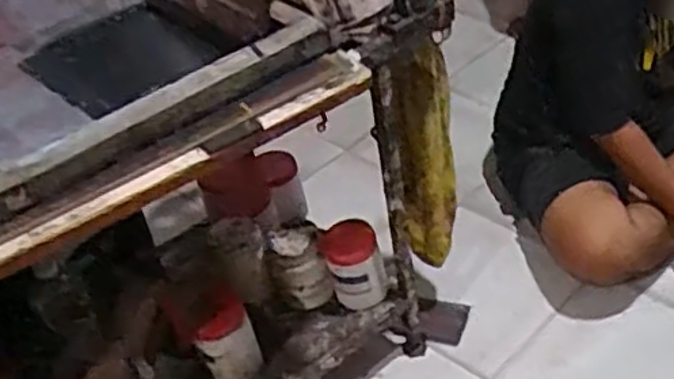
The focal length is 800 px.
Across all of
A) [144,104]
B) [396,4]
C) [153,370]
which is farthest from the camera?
[153,370]

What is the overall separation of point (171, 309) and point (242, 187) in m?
0.290

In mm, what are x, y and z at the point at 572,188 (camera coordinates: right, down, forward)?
(533, -3, 1774)

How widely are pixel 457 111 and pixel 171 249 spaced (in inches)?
33.95

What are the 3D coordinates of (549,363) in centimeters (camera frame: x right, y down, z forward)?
(44.4, 36.2, 161.1)

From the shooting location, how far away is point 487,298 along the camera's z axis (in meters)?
1.778

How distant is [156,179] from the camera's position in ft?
3.273

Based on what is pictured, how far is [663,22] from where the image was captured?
1813 mm

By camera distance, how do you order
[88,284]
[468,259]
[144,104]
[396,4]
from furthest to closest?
[468,259] → [88,284] → [396,4] → [144,104]

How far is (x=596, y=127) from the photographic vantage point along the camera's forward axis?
1.836 m

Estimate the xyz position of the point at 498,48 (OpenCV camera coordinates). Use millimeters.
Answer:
(530, -461, 2634)

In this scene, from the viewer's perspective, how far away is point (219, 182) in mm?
1683

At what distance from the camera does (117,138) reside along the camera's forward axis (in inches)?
40.55

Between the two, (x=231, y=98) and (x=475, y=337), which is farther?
(x=475, y=337)

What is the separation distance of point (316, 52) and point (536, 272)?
0.905m

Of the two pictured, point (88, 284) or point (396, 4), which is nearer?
point (396, 4)

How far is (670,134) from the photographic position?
1.873 metres

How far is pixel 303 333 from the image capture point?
5.080ft

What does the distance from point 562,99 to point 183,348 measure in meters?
1.049

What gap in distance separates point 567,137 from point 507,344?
0.517m

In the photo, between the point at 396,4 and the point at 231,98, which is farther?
the point at 396,4

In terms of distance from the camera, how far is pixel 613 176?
1736 millimetres

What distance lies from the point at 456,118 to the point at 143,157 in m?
1.244
